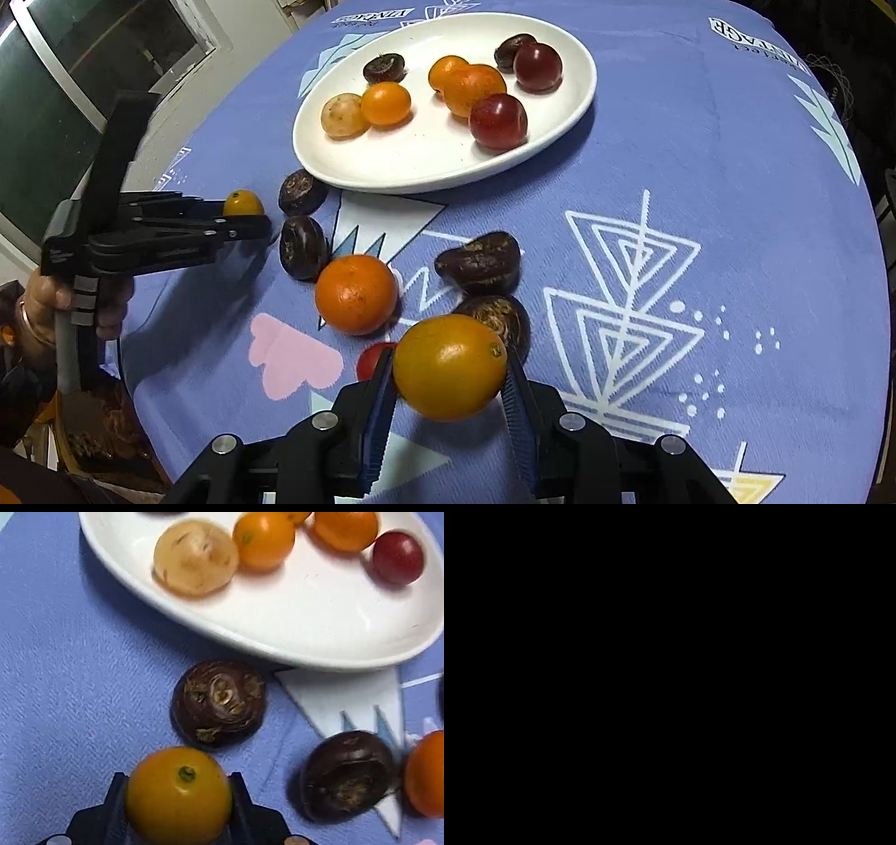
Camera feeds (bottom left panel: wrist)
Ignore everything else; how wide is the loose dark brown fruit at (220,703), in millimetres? 40 mm
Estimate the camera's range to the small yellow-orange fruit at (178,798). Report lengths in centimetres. 9.2 cm
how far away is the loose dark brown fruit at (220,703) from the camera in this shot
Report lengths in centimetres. 13.2 cm
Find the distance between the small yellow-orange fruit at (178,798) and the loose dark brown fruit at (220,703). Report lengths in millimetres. 51 mm
